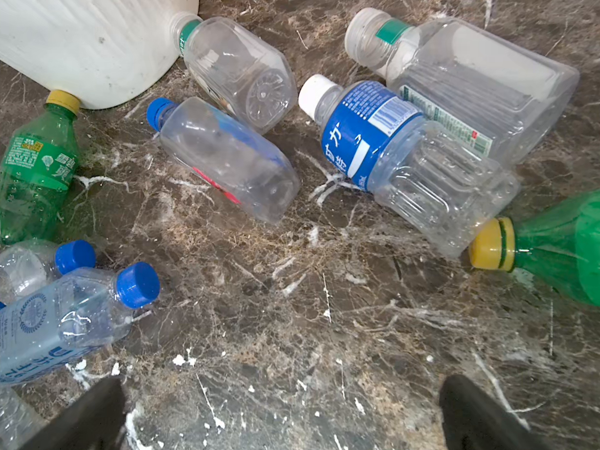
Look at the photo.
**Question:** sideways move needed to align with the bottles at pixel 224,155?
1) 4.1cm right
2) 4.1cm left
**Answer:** 2) 4.1cm left

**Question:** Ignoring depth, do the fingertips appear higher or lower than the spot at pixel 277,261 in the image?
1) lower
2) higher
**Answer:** 1) lower

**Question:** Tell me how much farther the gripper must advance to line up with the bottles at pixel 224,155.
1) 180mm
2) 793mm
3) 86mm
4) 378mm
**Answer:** 1) 180mm

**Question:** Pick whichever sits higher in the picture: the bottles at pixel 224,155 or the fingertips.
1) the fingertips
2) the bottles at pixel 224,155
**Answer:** 2) the bottles at pixel 224,155

